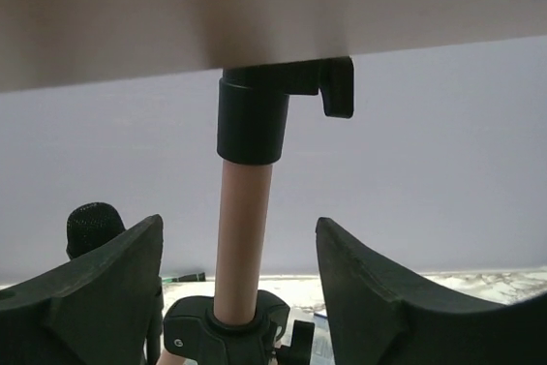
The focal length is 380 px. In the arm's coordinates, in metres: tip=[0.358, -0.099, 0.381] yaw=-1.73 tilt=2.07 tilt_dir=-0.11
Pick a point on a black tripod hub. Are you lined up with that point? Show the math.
Black tripod hub: at (228, 338)
Spot straight below the gripper: (238, 226)
Gap right in the picture ≈ 0.000 m
Gap up in the picture ≈ -0.008 m
Picture right, in the arm's axes = (cos(yaw), sin(yaw)) = (cos(-1.73), sin(-1.73)) = (-0.159, -0.987)
Picture up, in the arm's axes = (-sin(yaw), cos(yaw)) = (0.987, -0.159)
Move = gap right × picture right + gap up × picture up = 0.000 × (-0.159, -0.987) + (-0.008) × (0.987, -0.159) = (-0.008, 0.001) m
New position = tip + move = (0.358, -0.099) + (-0.008, 0.001) = (0.350, -0.098) m
Length of the move = √((-0.008)² + 0.001²) = 0.008 m
Lined up (within 0.02 m)? 0.008 < 0.02, so yes
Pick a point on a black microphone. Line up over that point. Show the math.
Black microphone: at (93, 227)
Spot straight below the gripper: (238, 226)
Gap right in the picture ≈ -0.112 m
Gap up in the picture ≈ 0.128 m
Picture right, in the arm's axes = (cos(yaw), sin(yaw)) = (cos(-1.73), sin(-1.73)) = (-0.159, -0.987)
Picture up, in the arm's axes = (-sin(yaw), cos(yaw)) = (0.987, -0.159)
Move = gap right × picture right + gap up × picture up = -0.112 × (-0.159, -0.987) + 0.128 × (0.987, -0.159) = (0.144, 0.090) m
New position = tip + move = (0.358, -0.099) + (0.144, 0.090) = (0.502, -0.009) m
Length of the move = √(0.144² + 0.090²) = 0.170 m
Lined up to begin with (within 0.02 m)? 0.170 ≥ 0.02, so no
